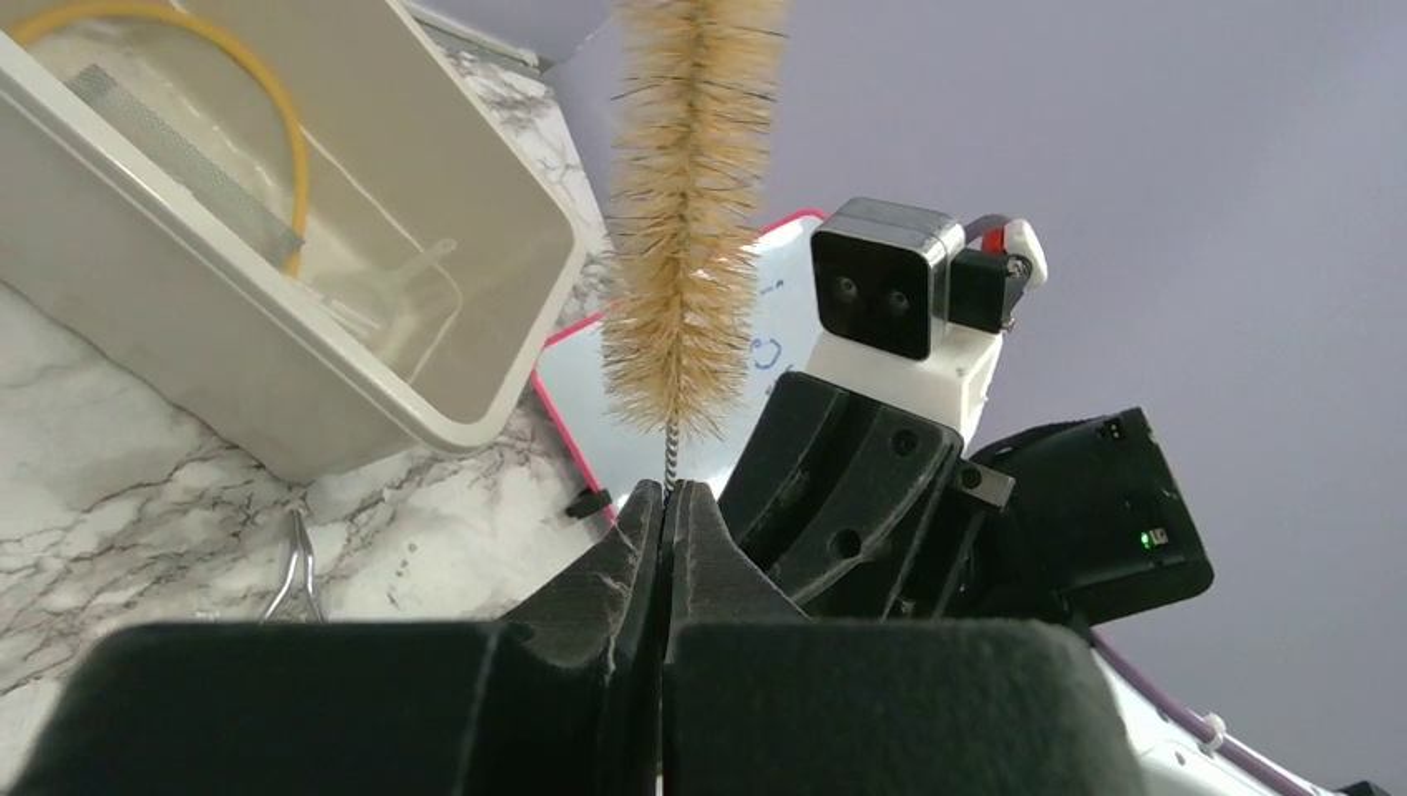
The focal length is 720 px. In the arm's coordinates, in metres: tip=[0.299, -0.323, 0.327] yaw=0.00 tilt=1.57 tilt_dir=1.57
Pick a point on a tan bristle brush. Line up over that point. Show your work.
Tan bristle brush: pixel (689, 199)
Going straight down, the gripper lands at: (51, 744)
Offset right in the image ≈ -0.045 m (measured parallel to the ground, though from here the point appears right of the landing spot)
Offset up in the image ≈ 0.020 m
Image right, in the arm's axes = (cos(yaw), sin(yaw)) = (cos(0.00), sin(0.00)) = (1.000, 0.000)
Image up, in the arm's axes = (-sin(yaw), cos(yaw)) = (0.000, 1.000)
Move = offset right × image right + offset up × image up = -0.045 × (1.000, 0.000) + 0.020 × (0.000, 1.000) = (-0.045, 0.020) m
New position = tip + move = (0.299, -0.323) + (-0.045, 0.020) = (0.254, -0.303) m
Length of the move = √((-0.045)² + 0.020²) = 0.049 m
Already lined up (within 0.02 m)? 0.049 ≥ 0.02, so no
